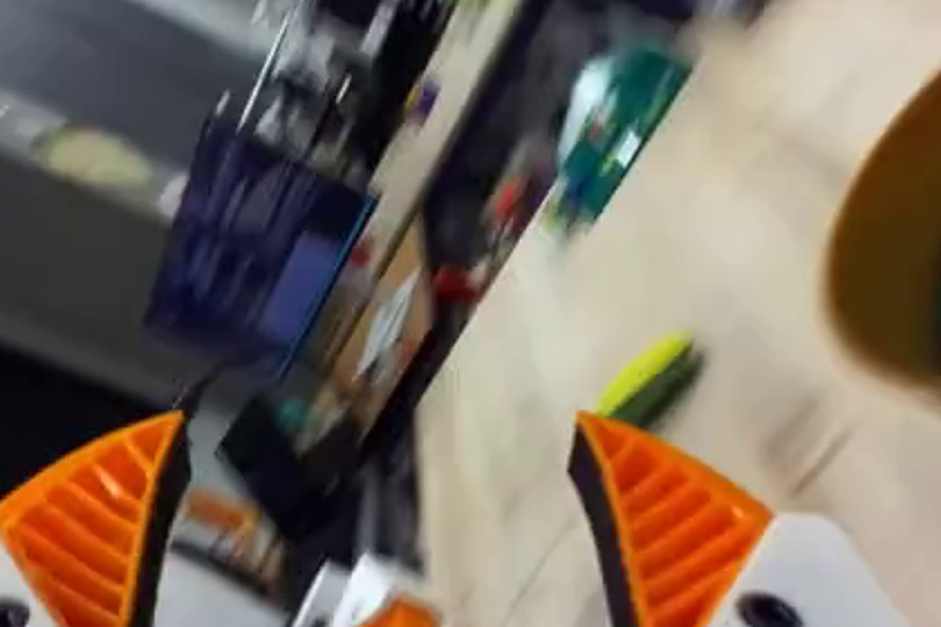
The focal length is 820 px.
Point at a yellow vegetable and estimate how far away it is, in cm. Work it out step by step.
Position in the image: (646, 372)
Edge pixels: (631, 364), (675, 402)
Apparent size = sqrt((675 - 631)**2 + (402 - 364)**2) = 58 px
Real size ~ 3.8 cm
Depth = focal length * real size / apparent size = 820 * 3.8 / 58 = 53.7 cm
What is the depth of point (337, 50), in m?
2.65
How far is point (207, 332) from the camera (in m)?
1.74
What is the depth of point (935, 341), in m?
0.31
